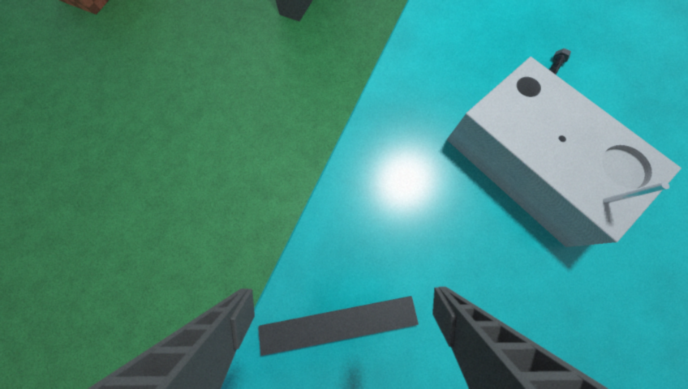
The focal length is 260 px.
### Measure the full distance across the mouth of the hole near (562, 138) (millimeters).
Approx. 6 mm.

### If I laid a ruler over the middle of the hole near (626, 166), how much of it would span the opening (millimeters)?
Approx. 35 mm.

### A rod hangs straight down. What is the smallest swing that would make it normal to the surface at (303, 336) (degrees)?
Approx. 0 deg.

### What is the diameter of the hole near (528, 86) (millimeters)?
Approx. 20 mm.

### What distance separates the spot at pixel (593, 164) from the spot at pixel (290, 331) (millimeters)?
Approx. 262 mm.

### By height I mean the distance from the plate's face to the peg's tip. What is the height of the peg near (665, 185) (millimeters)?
Approx. 37 mm.

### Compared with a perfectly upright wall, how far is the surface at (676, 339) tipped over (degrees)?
Approx. 90 deg.

